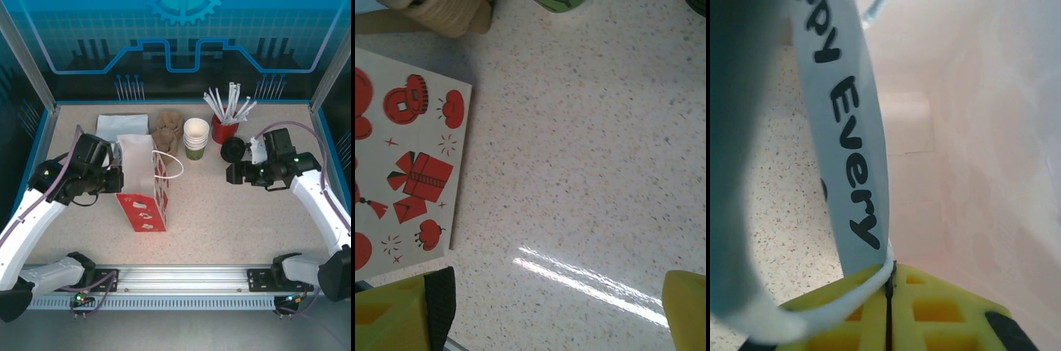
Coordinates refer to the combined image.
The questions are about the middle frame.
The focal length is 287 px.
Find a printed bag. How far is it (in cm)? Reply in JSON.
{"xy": [383, 146], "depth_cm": 26.7}
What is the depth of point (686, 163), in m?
0.24
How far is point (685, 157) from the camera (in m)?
0.24
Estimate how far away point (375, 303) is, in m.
0.07
